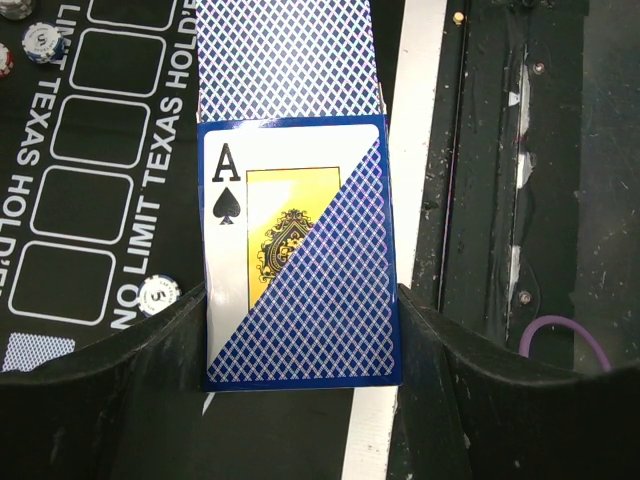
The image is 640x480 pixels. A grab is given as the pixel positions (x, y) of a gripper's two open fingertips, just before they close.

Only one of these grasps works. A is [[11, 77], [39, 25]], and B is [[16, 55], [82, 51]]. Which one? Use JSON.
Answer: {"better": "B", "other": "slips"}

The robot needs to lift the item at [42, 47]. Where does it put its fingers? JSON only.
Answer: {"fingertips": [[25, 67], [71, 28]]}

